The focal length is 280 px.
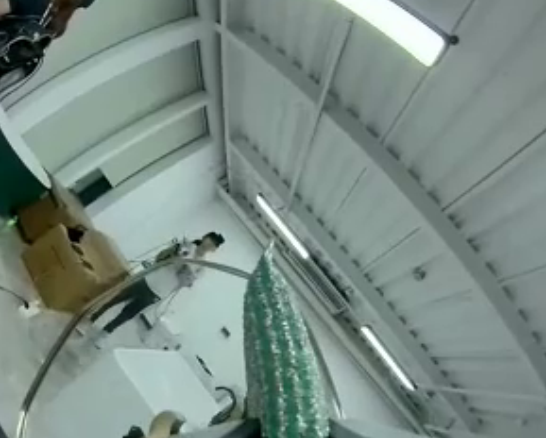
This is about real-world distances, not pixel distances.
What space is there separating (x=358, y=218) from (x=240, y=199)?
2326 mm

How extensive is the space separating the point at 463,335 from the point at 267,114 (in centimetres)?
338.0

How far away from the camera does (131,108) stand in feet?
10.437

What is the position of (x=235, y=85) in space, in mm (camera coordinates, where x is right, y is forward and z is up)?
(-472, 3551, 1679)

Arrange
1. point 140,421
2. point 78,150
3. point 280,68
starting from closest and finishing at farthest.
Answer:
point 140,421
point 280,68
point 78,150

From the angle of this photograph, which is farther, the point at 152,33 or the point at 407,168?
the point at 152,33

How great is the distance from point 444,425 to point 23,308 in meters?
5.390

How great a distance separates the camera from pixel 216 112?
13.098 ft

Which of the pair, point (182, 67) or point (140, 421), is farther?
point (182, 67)

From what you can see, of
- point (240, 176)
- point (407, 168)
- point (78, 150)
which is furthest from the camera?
point (240, 176)

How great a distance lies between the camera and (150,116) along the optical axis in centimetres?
343.7

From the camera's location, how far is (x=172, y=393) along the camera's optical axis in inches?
64.12

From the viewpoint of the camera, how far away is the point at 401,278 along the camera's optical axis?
2.995 metres

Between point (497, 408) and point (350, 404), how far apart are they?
231.5 centimetres

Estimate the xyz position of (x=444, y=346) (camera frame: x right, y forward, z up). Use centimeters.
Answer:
(207.6, 283.0, -145.4)

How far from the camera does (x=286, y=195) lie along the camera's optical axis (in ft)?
12.896

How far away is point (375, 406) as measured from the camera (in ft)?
12.797

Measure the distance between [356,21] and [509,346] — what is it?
299.6 cm

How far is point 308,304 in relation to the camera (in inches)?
177.79

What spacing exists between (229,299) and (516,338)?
12.687 feet

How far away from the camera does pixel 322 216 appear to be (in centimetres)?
375.9

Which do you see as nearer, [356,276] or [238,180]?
[356,276]

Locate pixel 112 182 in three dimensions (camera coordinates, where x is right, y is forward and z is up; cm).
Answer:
(-226.1, 385.2, 58.7)
